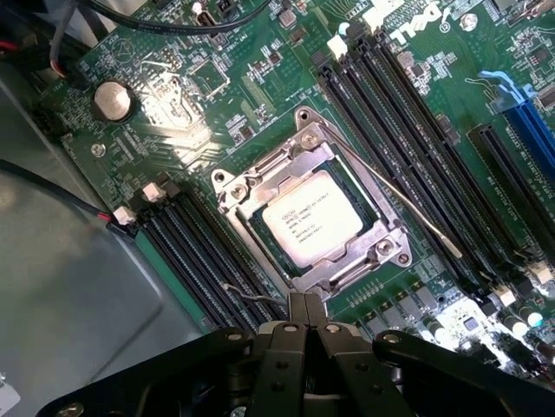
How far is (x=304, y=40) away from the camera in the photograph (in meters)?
0.173

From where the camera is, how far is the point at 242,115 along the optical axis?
0.180m

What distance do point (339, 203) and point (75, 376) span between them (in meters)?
0.132

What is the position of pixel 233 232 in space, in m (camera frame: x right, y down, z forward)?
(-0.024, 0.011, 0.188)

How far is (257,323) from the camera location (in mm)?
195

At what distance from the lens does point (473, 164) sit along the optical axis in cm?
17.6

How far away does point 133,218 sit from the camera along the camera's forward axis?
0.573 feet

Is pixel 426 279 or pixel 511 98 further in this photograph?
pixel 426 279

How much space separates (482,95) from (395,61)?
0.048m

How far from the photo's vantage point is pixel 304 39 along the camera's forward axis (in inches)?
6.81

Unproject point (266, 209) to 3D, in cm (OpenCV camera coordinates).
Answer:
(-0.5, -0.1, 17.8)

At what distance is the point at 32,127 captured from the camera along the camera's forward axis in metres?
0.180

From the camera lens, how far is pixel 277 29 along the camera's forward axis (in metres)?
0.173

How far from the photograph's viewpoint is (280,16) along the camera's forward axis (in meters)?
0.170

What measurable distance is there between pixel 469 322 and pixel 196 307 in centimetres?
15.3

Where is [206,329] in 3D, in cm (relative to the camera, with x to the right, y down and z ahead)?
(-4.1, 6.8, 19.8)

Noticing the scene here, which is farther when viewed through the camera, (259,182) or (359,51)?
(259,182)

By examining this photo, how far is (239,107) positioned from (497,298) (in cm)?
16.6

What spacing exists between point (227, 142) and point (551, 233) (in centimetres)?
17.6

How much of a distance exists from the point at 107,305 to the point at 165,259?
0.044m

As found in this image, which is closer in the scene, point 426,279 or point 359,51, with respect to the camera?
point 359,51
